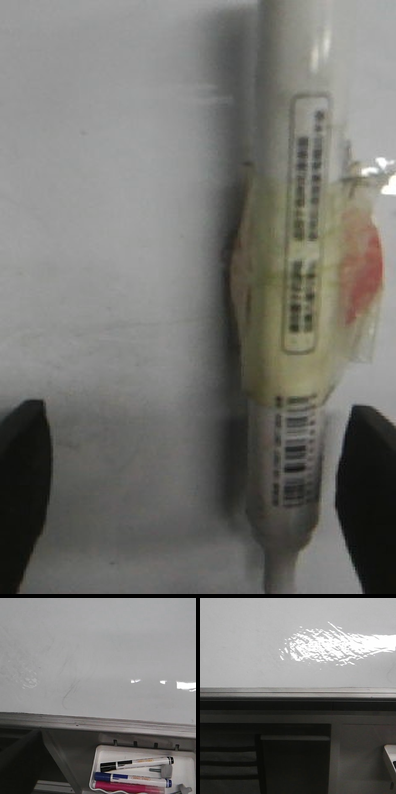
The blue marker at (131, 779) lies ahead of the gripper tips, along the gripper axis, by 205 millimetres.
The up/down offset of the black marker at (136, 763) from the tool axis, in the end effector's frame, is 211 millimetres down.
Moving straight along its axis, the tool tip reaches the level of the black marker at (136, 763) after 230 millimetres.
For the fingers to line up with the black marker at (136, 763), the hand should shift 25 millimetres right.
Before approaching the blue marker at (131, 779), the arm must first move 15 millimetres right and 226 millimetres down.
